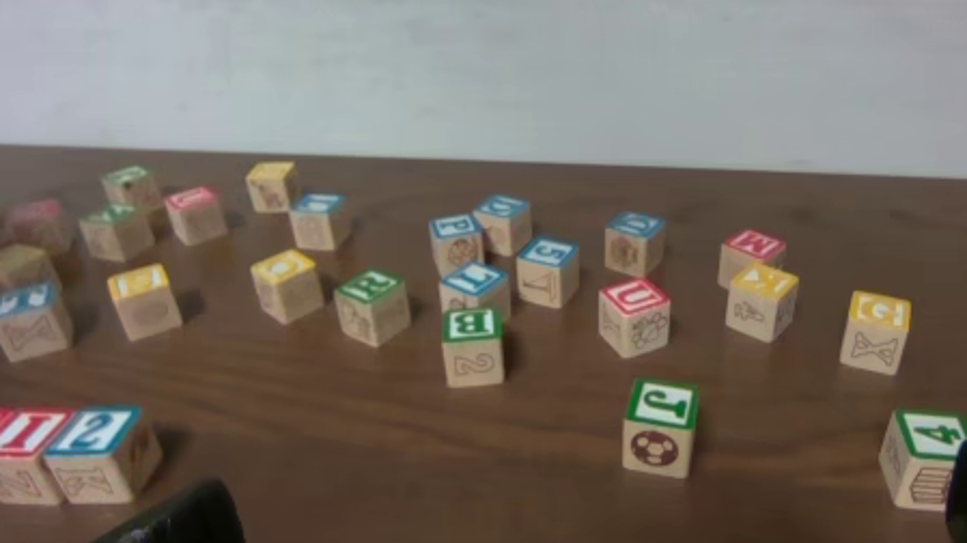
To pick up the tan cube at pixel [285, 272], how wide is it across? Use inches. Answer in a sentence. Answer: The tan cube at pixel [285, 272] is roughly 1.4 in across.
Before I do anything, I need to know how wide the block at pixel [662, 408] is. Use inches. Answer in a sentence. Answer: The block at pixel [662, 408] is approximately 1.2 in in width.
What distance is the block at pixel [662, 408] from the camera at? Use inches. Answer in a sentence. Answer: The block at pixel [662, 408] has a depth from the camera of 12.3 in.
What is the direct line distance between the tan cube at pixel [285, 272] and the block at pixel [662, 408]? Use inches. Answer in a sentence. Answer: The vector from the tan cube at pixel [285, 272] to the block at pixel [662, 408] has a length of 9.6 in.
